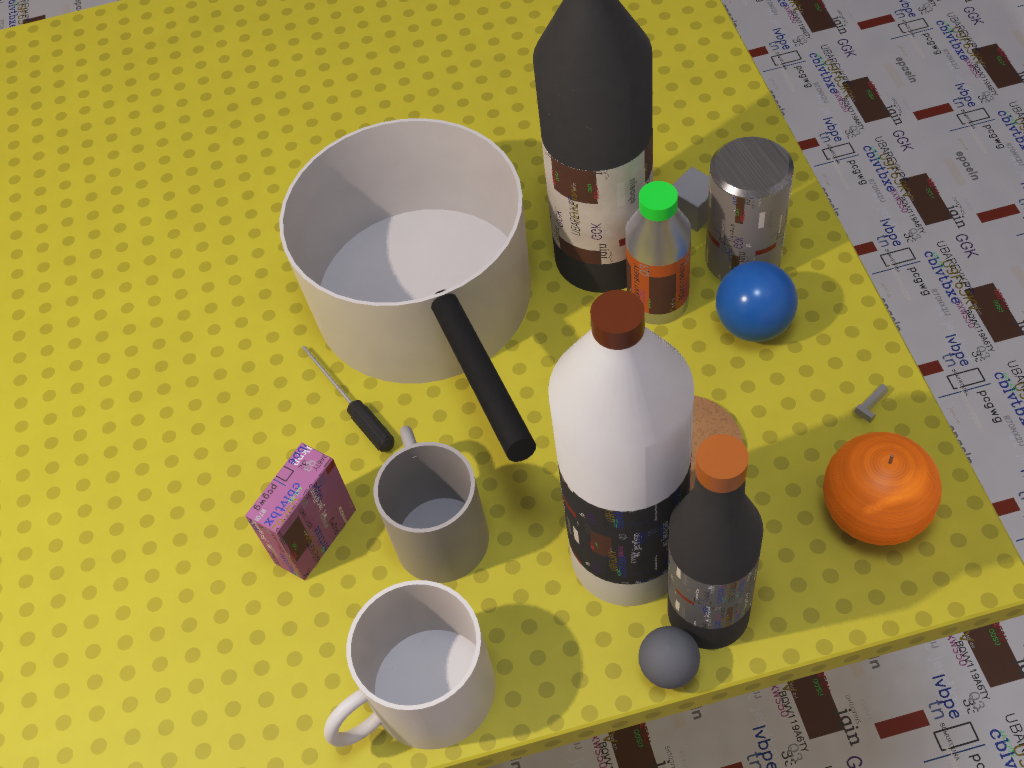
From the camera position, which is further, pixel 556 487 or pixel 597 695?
pixel 556 487

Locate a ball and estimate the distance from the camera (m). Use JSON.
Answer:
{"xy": [669, 657], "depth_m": 0.842}

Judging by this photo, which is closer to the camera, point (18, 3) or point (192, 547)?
point (192, 547)

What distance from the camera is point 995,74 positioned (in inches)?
86.50

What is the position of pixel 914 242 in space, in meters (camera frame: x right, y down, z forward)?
(0.663, -0.233, 2.011)

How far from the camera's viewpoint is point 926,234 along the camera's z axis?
201.8cm

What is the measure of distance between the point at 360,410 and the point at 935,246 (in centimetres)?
131.1

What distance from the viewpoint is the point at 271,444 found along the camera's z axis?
1019 mm

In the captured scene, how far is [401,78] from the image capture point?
4.079 ft

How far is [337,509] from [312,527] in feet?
0.10

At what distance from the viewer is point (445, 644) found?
35.56 inches

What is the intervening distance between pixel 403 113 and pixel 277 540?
0.51 m

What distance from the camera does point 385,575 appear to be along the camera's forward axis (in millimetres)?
943

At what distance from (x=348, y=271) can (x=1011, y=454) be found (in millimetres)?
1128

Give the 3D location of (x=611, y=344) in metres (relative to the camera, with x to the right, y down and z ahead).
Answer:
(0.055, -0.022, 0.676)

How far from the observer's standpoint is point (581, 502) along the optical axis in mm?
794

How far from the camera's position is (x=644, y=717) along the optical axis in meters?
0.88

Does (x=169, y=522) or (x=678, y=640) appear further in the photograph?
(x=169, y=522)
